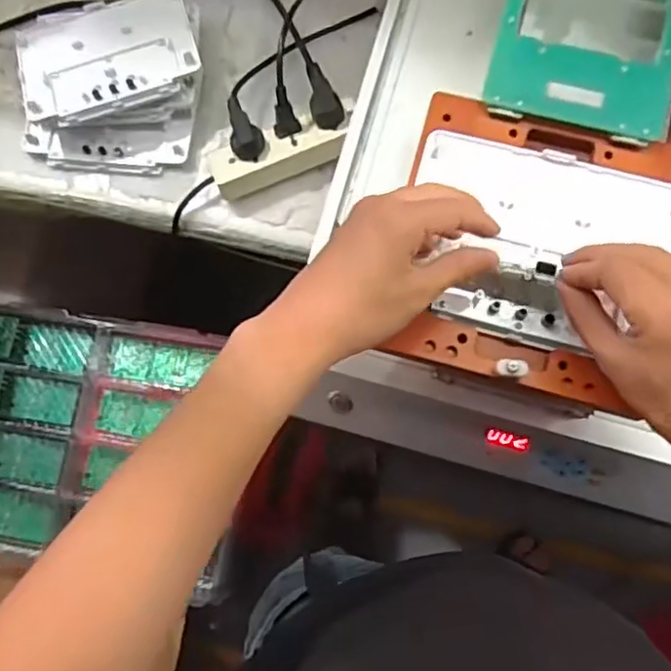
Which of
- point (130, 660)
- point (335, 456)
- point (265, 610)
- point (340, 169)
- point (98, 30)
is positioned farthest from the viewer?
point (335, 456)

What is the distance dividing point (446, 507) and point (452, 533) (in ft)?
0.184

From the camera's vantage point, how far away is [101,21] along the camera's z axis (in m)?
0.693

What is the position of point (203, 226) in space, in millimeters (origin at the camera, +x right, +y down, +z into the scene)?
(-145, -119, 694)

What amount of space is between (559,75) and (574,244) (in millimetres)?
125

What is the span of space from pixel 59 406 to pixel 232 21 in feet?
1.934

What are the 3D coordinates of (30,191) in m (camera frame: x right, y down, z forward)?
(-0.341, -0.161, 0.708)

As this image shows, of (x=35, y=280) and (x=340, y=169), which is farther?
(x=35, y=280)

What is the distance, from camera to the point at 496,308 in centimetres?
43.9

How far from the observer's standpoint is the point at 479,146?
18.21 inches

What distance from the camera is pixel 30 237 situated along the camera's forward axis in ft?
3.097

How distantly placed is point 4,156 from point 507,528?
3.667 ft

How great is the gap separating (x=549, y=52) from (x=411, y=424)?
0.300 m

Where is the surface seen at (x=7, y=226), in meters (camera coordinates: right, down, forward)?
(-0.479, -0.159, 0.924)

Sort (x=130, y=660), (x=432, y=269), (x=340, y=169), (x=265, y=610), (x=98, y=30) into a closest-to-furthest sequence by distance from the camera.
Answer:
(x=130, y=660) < (x=432, y=269) < (x=340, y=169) < (x=265, y=610) < (x=98, y=30)

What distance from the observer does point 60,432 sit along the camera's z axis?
921 mm

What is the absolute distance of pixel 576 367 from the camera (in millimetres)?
427

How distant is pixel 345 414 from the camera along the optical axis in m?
0.516

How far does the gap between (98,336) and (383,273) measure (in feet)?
2.292

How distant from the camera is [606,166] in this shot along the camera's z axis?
0.462 m

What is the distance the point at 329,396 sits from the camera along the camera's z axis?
20.30 inches

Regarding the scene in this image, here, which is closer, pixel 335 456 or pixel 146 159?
pixel 146 159
